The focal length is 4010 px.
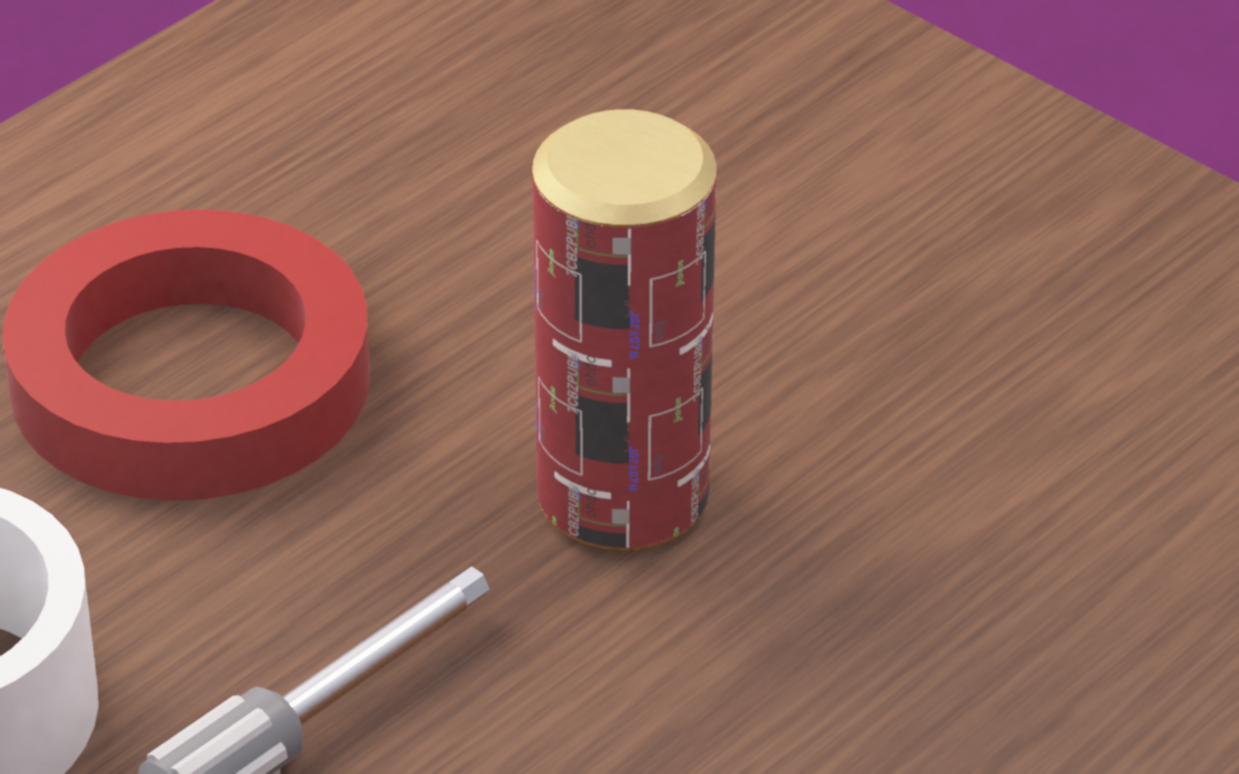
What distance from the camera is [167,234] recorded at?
51.23 inches

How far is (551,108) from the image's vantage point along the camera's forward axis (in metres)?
1.39

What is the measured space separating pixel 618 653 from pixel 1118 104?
5.347ft

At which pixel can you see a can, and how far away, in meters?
[623,327], 1.160 meters

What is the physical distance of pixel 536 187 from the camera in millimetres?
1150

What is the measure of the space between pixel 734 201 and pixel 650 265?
0.21 metres

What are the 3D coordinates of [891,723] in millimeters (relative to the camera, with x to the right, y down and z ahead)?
(79, 98, 1168)

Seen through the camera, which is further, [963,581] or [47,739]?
[963,581]

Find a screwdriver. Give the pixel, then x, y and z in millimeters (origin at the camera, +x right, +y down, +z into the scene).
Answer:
[277,720], at (-97, 95, 1137)

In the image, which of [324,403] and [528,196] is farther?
[528,196]

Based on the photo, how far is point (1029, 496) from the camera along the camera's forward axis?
4.076ft

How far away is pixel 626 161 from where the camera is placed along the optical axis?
3.777ft

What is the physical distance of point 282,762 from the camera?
114.1cm

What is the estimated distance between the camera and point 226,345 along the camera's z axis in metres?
1.30

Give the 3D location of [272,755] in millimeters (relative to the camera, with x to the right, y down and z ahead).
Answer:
(-98, 104, 1135)

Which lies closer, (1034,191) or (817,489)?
(817,489)

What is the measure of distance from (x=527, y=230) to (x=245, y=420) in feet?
0.50

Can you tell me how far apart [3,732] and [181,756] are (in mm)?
50

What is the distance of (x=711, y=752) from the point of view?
115.9 cm
